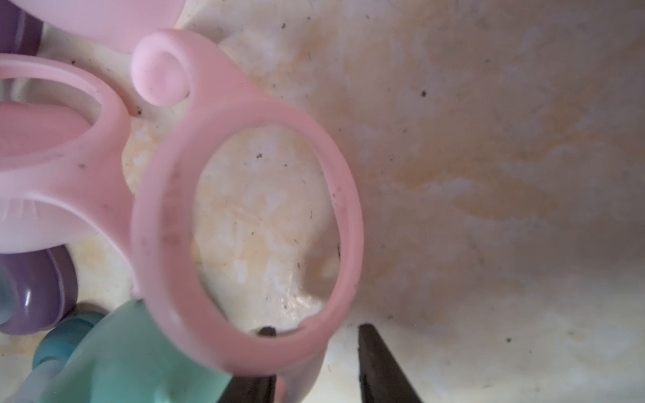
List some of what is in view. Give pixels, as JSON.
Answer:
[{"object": "pink handle ring", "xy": [159, 230]}]

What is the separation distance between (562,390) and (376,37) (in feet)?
0.442

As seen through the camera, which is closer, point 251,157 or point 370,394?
point 370,394

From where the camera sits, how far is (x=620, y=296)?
8.6 cm

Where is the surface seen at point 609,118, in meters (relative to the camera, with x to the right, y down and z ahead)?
(0.085, -0.023, 0.079)

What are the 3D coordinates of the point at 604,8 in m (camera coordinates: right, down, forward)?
(0.080, -0.051, 0.076)

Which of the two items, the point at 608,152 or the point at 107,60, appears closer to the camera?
the point at 608,152

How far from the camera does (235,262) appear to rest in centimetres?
12.0

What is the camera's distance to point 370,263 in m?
0.105

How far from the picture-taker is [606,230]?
8.4 centimetres

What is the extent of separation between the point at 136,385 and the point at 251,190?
7.9cm

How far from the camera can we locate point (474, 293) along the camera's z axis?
0.097m

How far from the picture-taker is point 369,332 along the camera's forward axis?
8.9 cm

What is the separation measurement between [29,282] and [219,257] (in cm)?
11.1

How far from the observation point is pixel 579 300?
8.9 cm

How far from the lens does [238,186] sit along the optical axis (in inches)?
4.45

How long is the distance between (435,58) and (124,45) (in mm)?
124
